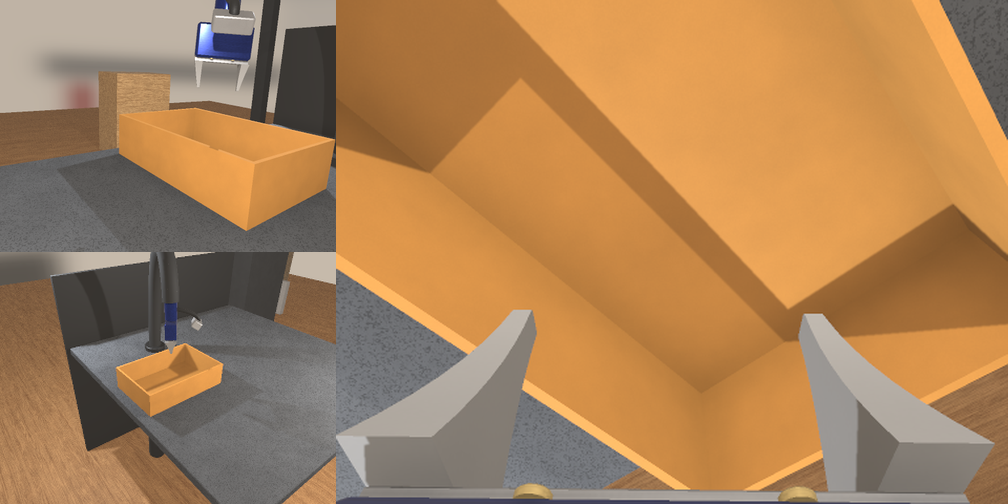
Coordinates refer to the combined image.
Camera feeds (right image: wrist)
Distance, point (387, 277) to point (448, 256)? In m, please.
0.034 m
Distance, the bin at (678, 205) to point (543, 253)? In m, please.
0.082 m
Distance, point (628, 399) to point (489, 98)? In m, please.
0.167 m
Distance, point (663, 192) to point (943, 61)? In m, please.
0.138 m
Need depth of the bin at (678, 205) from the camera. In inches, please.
9.9 in
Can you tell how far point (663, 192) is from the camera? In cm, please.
24.7 cm
